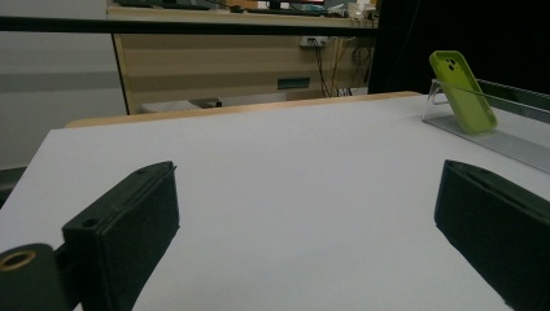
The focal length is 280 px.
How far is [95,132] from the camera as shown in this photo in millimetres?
378

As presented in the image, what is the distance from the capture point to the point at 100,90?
1268mm

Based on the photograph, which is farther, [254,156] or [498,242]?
[254,156]

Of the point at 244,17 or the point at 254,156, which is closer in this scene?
the point at 254,156

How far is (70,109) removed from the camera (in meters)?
1.249

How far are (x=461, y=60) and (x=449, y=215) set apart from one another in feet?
1.705

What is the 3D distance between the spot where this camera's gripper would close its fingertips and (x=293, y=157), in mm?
236

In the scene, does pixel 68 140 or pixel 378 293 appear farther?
pixel 68 140

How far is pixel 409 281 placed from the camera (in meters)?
0.193

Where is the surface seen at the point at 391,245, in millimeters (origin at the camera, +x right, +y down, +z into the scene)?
(93, 72, 223)

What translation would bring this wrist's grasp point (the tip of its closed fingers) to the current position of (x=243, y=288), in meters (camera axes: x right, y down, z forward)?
(-0.031, 0.080, 0.070)

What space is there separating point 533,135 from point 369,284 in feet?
1.088

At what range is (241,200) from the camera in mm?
266

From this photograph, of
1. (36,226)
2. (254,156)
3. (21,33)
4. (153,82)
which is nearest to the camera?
(36,226)

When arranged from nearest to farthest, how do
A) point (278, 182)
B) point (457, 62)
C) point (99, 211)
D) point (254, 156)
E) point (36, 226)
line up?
point (99, 211), point (36, 226), point (278, 182), point (254, 156), point (457, 62)

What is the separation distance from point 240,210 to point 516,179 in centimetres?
32.8

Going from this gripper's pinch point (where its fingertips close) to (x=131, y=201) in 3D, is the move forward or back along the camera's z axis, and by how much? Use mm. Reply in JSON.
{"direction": "back", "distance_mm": 44}

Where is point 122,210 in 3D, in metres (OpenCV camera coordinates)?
(-0.035, 0.013, 0.064)

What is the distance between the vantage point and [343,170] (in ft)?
1.070

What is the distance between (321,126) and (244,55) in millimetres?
1176

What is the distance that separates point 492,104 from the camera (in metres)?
0.387

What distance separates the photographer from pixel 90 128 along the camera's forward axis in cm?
38.8

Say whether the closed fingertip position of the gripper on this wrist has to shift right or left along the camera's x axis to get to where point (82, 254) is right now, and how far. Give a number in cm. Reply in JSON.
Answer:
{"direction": "left", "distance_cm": 5.0}

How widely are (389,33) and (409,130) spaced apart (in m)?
1.250

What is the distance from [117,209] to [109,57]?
1.427m

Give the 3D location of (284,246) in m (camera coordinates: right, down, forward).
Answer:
(0.008, 0.071, 0.217)

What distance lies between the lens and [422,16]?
1282 mm
